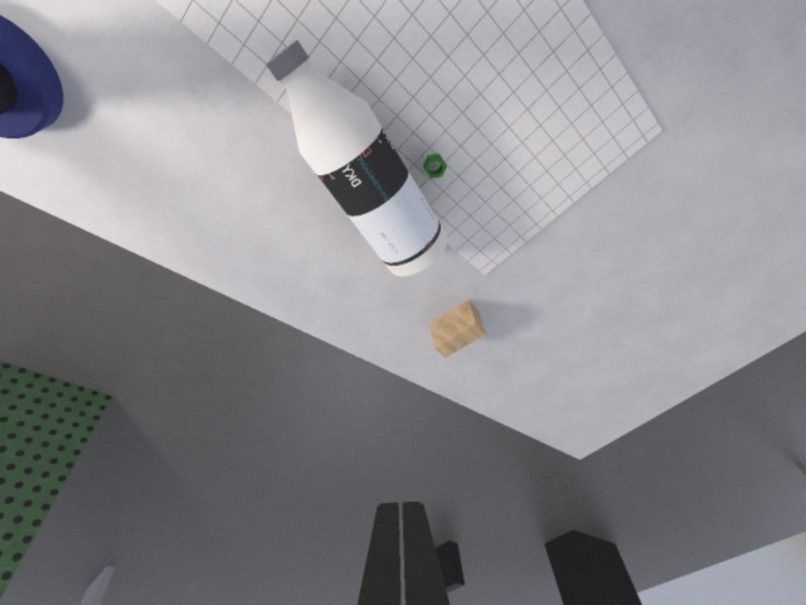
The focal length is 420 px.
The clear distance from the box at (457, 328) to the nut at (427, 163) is 17.2 centimeters.
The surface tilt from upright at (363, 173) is 79 deg.
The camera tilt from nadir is 40 deg.
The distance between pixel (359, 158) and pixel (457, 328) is 24.8 centimeters.
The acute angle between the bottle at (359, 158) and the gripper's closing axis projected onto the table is 60 deg.
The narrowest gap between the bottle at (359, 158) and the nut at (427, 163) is 1.7 centimeters.
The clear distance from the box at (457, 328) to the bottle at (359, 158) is 12.0 centimeters.
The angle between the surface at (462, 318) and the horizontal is 90 deg.
